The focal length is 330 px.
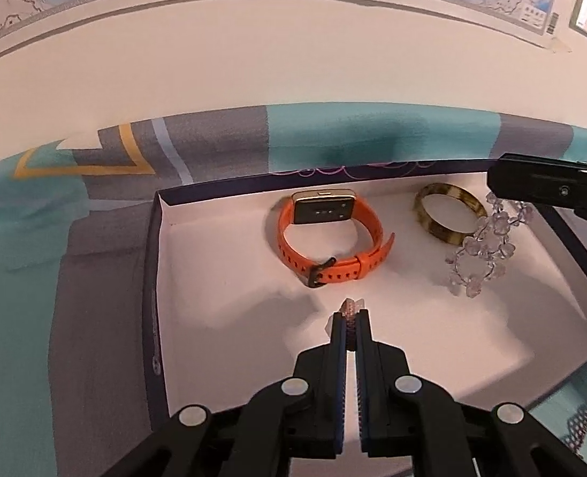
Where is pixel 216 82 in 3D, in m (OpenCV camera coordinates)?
(-0.065, -0.123, 0.237)

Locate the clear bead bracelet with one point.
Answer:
[484,245]

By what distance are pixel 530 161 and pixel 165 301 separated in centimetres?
20.0

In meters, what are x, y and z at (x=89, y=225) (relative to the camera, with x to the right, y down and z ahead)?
(-0.158, -0.009, 0.217)

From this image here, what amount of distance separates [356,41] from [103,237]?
24.7 centimetres

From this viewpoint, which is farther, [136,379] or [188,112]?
[188,112]

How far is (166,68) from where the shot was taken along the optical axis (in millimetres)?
218

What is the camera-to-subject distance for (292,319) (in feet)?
0.582

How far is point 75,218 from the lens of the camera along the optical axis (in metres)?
0.230

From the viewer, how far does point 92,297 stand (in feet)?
0.586

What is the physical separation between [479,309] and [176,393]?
0.184 meters

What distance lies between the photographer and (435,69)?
0.260 metres

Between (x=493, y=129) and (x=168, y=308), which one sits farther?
(x=493, y=129)

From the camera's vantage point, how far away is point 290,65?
23.9cm

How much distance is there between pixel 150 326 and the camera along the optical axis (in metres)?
0.145

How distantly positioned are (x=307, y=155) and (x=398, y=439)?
0.245 meters

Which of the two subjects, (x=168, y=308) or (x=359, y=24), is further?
(x=359, y=24)

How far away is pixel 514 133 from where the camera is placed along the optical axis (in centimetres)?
30.7

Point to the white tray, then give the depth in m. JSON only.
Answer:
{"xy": [237, 277], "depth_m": 0.194}
